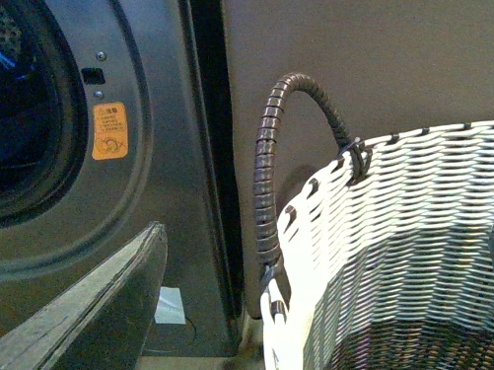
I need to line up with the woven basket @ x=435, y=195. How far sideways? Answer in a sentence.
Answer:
The left-right offset of the woven basket @ x=435, y=195 with respect to the end effector is 13.8 cm right.
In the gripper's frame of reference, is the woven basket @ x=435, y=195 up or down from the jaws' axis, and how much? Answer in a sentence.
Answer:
In the end effector's frame, the vertical correction needed to align with the woven basket @ x=435, y=195 is 17.0 cm down.
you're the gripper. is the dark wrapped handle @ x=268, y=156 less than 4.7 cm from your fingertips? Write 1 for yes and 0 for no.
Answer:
0
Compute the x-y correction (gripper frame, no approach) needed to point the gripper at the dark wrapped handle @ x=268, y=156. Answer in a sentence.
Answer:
The sideways and vertical offset from the gripper's axis to the dark wrapped handle @ x=268, y=156 is 1.8 cm left and 3.8 cm down.
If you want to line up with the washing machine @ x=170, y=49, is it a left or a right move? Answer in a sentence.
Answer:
To reach the washing machine @ x=170, y=49, the hand has to go left.
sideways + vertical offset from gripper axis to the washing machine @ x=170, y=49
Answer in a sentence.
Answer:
To line the gripper up with the washing machine @ x=170, y=49 in its own frame, it should move 11.2 cm left and 3.2 cm down.
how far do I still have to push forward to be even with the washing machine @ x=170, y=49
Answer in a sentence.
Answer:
The approach depth from the fingertips to the washing machine @ x=170, y=49 is about 26.2 cm.
